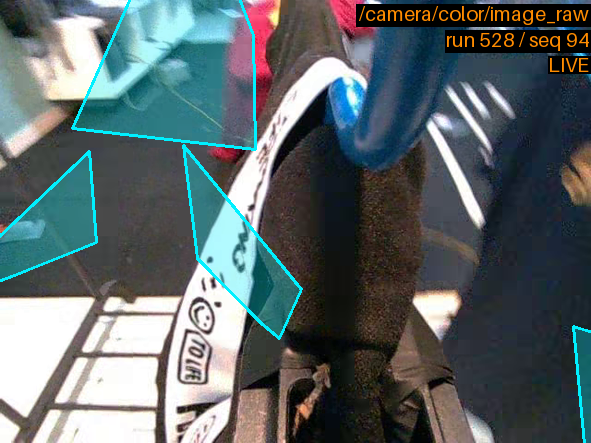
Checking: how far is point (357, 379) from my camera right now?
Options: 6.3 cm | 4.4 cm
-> 6.3 cm
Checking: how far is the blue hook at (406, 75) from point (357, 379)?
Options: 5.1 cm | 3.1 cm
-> 5.1 cm
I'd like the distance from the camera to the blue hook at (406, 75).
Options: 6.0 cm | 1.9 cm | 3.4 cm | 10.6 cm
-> 6.0 cm
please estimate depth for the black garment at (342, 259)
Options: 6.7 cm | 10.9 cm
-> 6.7 cm
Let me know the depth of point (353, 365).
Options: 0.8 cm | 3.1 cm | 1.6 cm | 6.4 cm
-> 6.4 cm
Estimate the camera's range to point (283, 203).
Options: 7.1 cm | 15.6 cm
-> 7.1 cm
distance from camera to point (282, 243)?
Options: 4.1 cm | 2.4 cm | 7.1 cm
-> 7.1 cm
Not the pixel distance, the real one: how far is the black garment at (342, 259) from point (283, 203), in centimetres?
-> 1.5 cm
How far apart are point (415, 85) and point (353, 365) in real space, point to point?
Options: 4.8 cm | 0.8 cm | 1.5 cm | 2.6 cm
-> 4.8 cm
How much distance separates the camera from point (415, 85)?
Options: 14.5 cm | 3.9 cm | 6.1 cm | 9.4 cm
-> 6.1 cm
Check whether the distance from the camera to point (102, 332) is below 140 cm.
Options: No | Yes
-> Yes
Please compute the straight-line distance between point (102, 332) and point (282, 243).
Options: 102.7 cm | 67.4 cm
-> 102.7 cm
